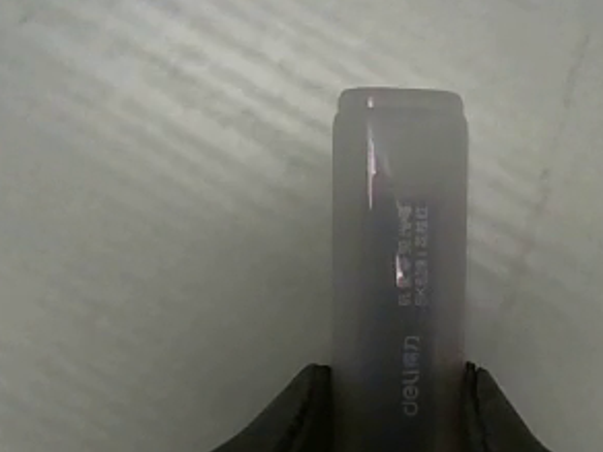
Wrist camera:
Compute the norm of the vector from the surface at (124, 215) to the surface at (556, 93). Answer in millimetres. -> 81 millimetres
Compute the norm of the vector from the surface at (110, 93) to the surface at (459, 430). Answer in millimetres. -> 84 millimetres
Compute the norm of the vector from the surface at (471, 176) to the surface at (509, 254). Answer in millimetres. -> 16 millimetres
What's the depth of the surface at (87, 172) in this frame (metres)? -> 0.150 metres
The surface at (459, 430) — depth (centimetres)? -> 13.6 centimetres
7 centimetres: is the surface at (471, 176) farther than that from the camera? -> yes
